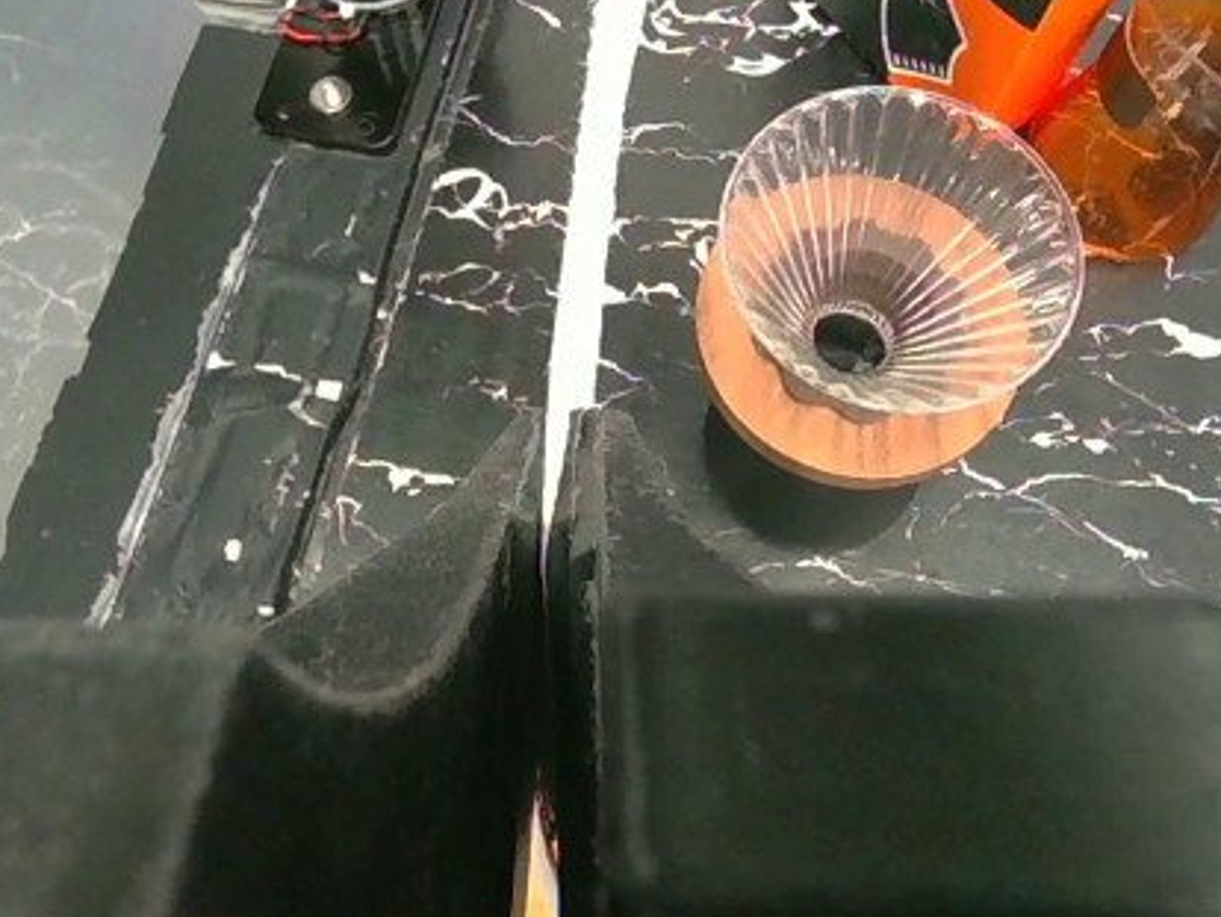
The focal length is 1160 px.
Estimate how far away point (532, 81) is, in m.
0.56
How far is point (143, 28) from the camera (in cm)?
57.5
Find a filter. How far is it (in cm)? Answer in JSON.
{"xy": [901, 243], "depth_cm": 35.9}
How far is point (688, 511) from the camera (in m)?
0.47
